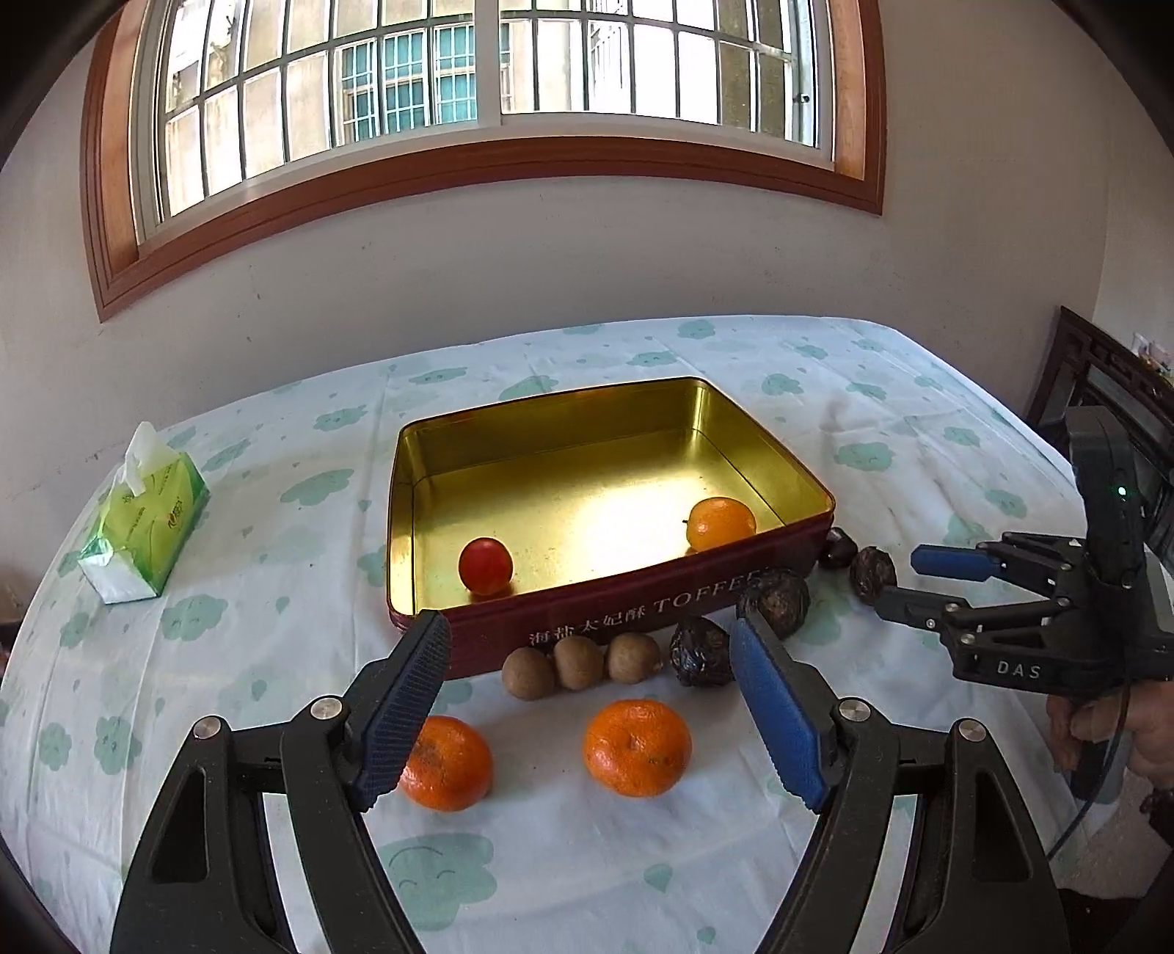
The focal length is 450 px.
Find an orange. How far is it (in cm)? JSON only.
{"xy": [722, 523], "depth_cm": 25.3}
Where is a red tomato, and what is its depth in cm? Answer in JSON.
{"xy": [485, 566], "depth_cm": 23.3}
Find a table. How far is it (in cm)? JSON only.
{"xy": [918, 441], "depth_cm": 36.9}
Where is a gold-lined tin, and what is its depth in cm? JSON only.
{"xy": [749, 448], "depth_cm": 30.7}
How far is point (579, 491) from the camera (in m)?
0.318
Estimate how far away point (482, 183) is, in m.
0.525
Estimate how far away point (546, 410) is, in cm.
33.2
